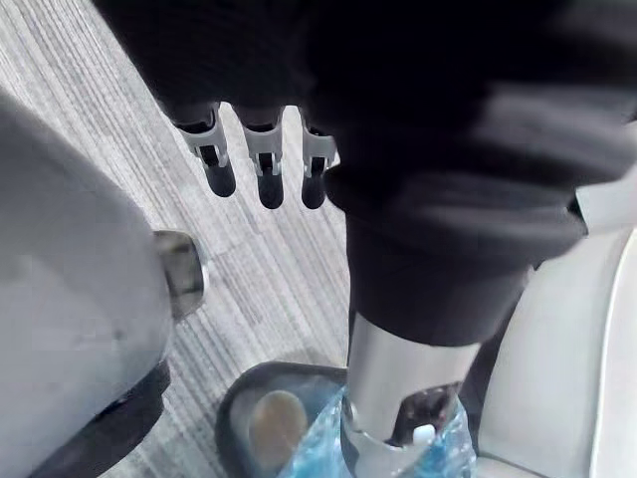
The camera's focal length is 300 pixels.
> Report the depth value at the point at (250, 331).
44.3 cm
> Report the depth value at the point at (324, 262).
53.3 cm
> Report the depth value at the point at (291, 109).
53.4 cm
